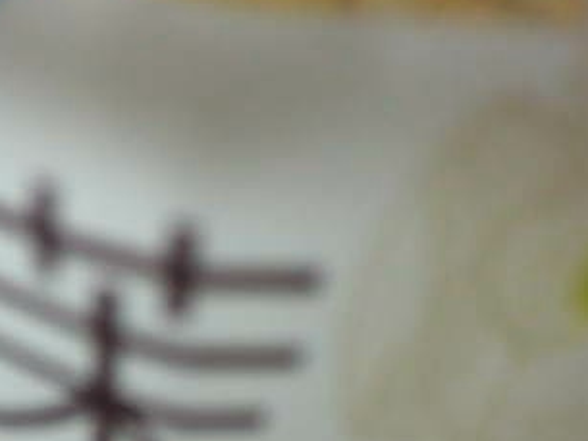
<question>Of the two, the spot at pixel (351, 31) and the spot at pixel (18, 83), which is closest to the camera?</question>
<answer>the spot at pixel (18, 83)</answer>
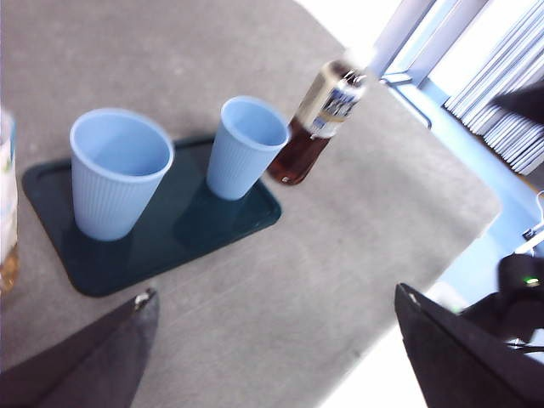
<question>Of the two, the spot at pixel (149, 143) and the spot at pixel (490, 314), which is closest to the camera?</question>
<answer>the spot at pixel (149, 143)</answer>
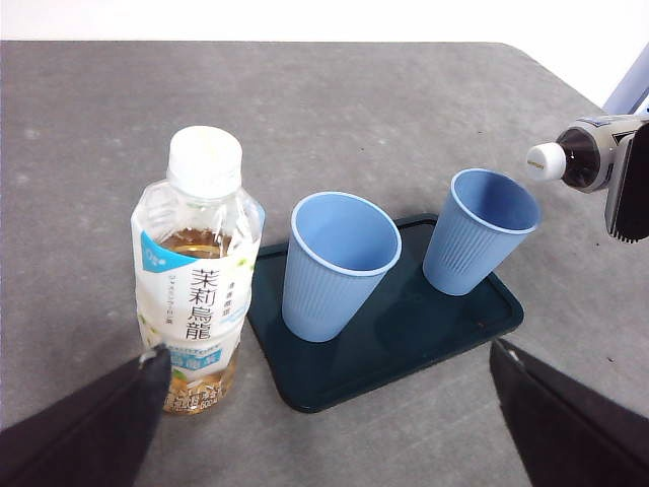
<question>Of the two, the spot at pixel (398, 123) and the spot at pixel (147, 203), which is closest to the camera?</question>
<answer>the spot at pixel (147, 203)</answer>
